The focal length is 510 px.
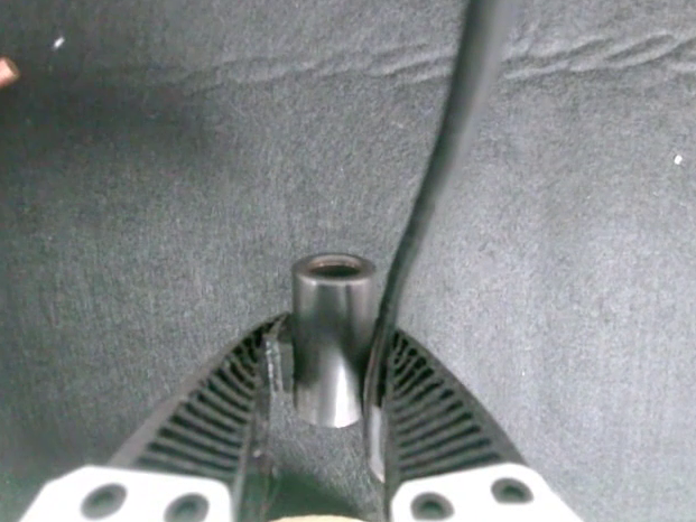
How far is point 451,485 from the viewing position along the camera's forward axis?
0.08m

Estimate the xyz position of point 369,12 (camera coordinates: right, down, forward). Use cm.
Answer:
(0.9, -10.1, 20.7)

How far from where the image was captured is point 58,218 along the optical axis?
22.8cm

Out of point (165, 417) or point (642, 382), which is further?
point (642, 382)

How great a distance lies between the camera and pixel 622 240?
22.6 centimetres

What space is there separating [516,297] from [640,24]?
123 mm

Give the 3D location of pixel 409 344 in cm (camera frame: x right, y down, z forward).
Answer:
(1.4, 1.9, 11.7)

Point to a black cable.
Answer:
[435, 192]

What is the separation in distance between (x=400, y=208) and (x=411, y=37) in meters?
0.07

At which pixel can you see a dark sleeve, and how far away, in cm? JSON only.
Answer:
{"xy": [332, 327], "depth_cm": 11.4}

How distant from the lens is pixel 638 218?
224mm

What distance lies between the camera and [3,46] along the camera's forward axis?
0.696ft

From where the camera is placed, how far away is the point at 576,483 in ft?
0.82

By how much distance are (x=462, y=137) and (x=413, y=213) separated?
0.04m

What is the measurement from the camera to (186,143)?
219mm

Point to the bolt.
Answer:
(0, 74)

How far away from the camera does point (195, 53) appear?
0.21 m

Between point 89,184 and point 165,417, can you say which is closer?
point 165,417

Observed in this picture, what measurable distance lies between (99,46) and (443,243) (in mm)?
169
